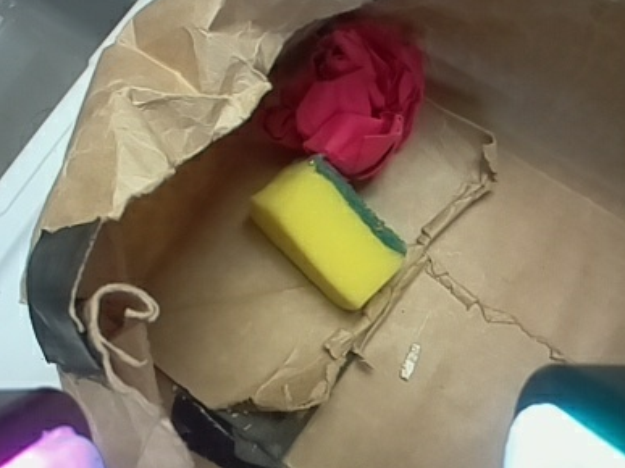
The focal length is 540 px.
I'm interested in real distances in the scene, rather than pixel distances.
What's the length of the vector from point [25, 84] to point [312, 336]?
about 10.5 inches

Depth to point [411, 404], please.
about 7.8 inches

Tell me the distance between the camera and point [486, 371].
about 7.9 inches

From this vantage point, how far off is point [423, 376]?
about 7.9 inches

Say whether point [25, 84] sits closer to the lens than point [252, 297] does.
nope

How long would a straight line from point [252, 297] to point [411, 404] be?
about 2.8 inches

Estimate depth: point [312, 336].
about 7.9 inches

